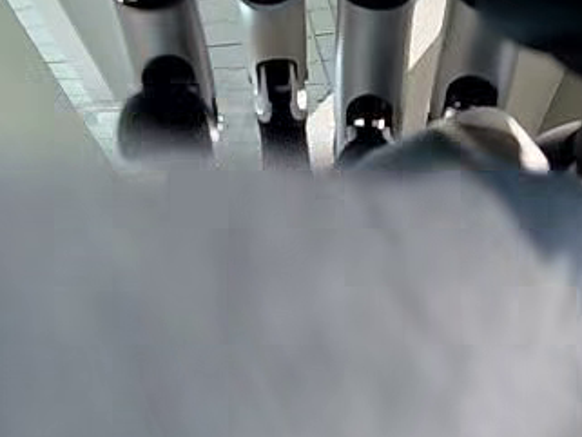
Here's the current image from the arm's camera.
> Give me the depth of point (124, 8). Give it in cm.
10.6
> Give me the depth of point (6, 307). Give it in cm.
9.2
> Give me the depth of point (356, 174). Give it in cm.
10.3
